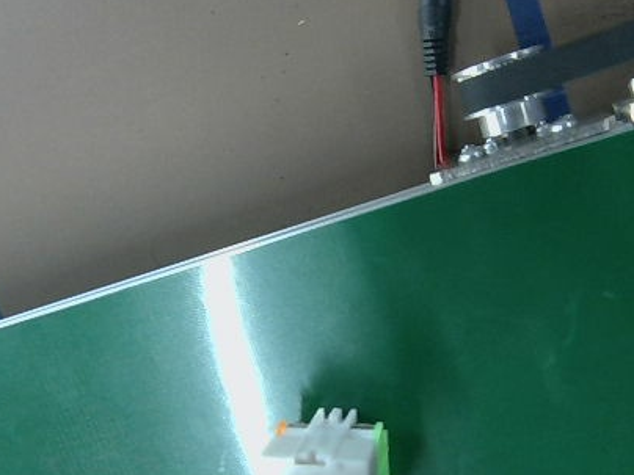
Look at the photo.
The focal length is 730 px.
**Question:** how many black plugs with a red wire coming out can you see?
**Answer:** there is one.

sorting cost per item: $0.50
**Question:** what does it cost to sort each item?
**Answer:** $0.50 per item

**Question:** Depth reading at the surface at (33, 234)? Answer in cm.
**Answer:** Estimated at 30.3 cm.

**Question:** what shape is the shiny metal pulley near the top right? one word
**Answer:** cylindrical

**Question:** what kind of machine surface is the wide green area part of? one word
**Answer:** conveyor

